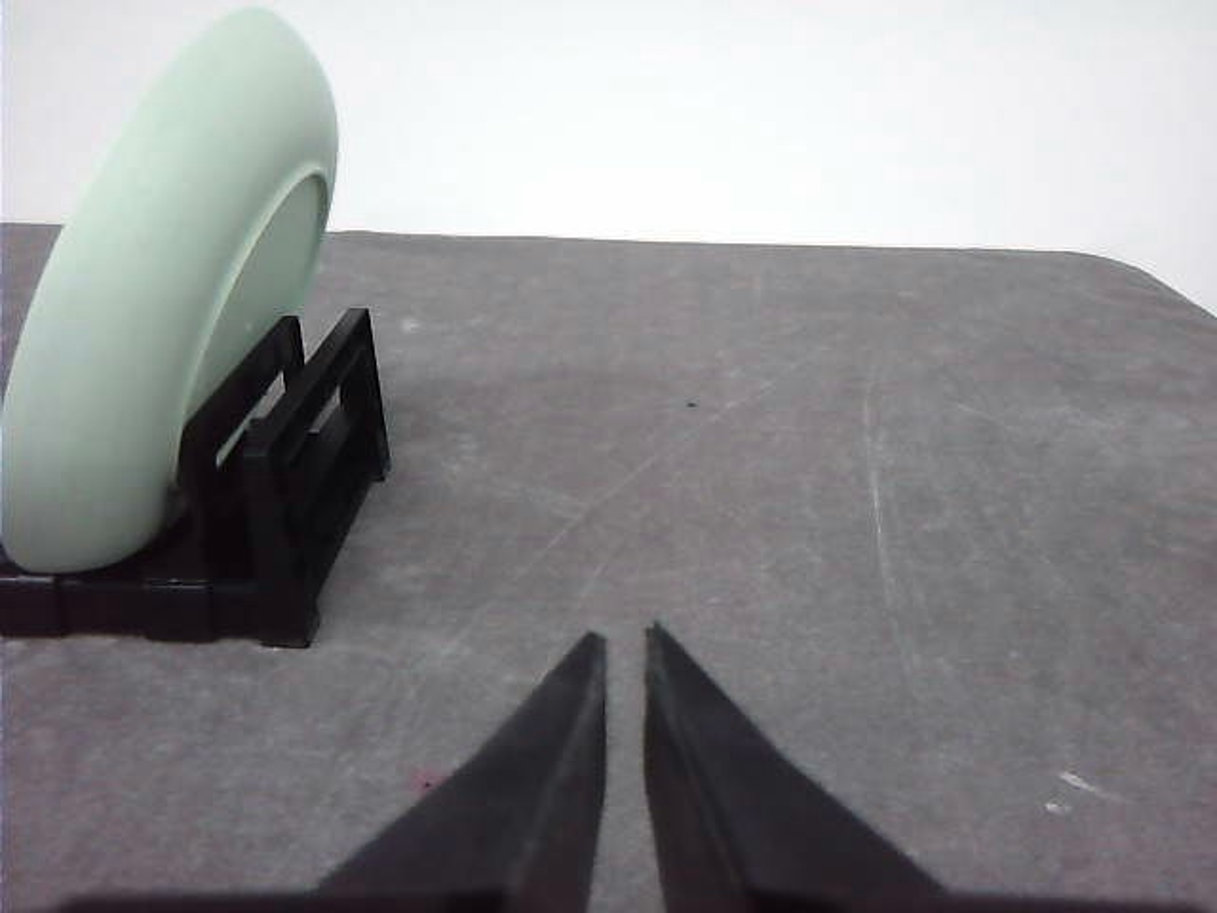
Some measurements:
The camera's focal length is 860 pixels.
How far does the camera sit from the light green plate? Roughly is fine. 22 centimetres
